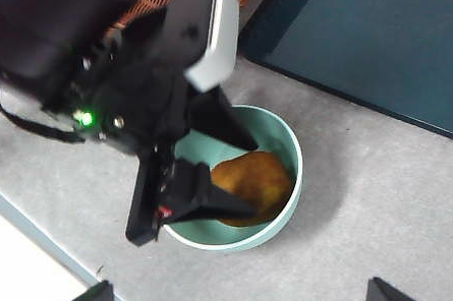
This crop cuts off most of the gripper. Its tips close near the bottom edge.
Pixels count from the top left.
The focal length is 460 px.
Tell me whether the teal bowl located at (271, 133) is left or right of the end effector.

The teal bowl located at (271, 133)? right.

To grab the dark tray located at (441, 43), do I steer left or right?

Going by the photo, right.

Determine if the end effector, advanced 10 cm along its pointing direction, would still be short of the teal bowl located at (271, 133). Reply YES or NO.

YES

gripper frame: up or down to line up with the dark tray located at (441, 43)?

Shift up.

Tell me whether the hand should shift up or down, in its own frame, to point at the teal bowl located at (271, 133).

It's down.

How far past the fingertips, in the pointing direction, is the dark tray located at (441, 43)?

30.1 cm forward.

